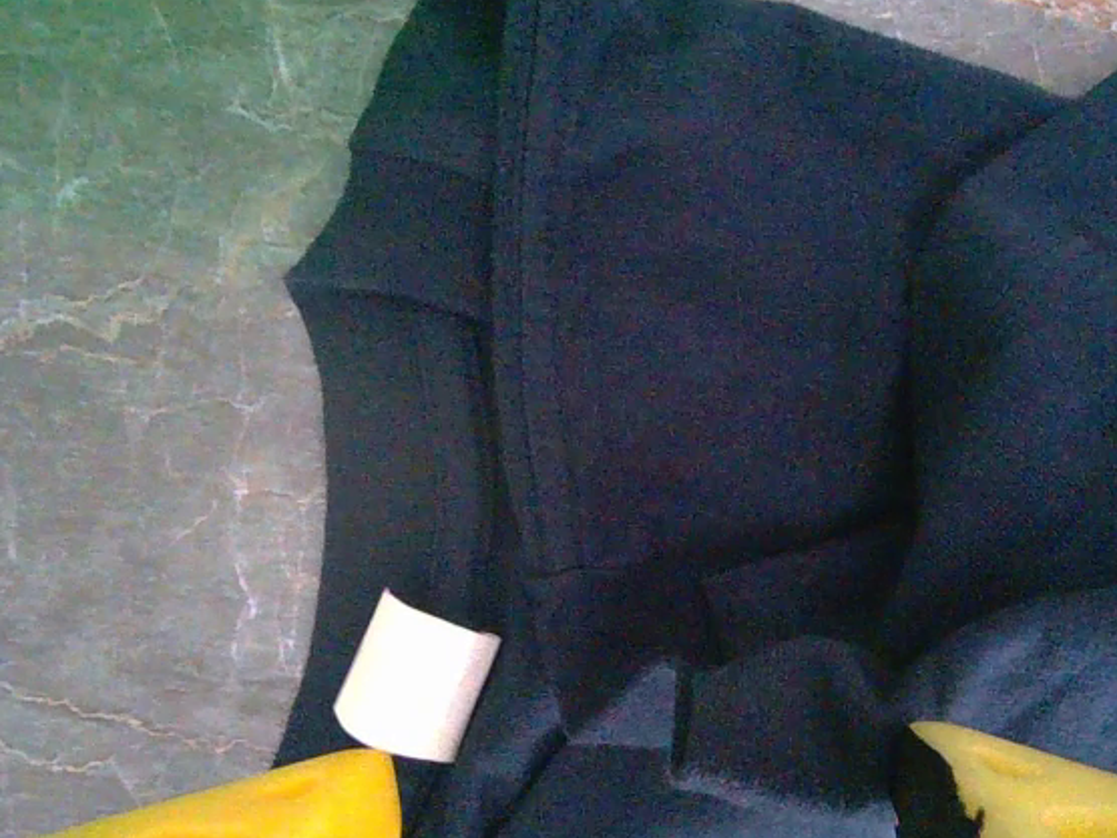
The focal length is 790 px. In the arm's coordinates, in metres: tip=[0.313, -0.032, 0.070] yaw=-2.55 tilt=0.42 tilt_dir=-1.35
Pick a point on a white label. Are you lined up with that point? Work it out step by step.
White label: at (418, 676)
Going straight down, the gripper lands at: (613, 681)
Error right in the image ≈ -0.032 m
Error up in the image ≈ -0.001 m
Image right, in the arm's axes = (cos(yaw), sin(yaw)) = (cos(-2.55), sin(-2.55)) = (-0.830, -0.558)
Image up, in the arm's axes = (-sin(yaw), cos(yaw)) = (0.558, -0.830)
Move = error right × image right + error up × image up = -0.032 × (-0.830, -0.558) + (-0.001) × (0.558, -0.830) = (0.026, 0.019) m
New position = tip + move = (0.313, -0.032) + (0.026, 0.019) = (0.339, -0.013) m
Length of the move = √(0.026² + 0.019²) = 0.032 m
Lined up (within 0.02 m)? 0.032 ≥ 0.02, so no
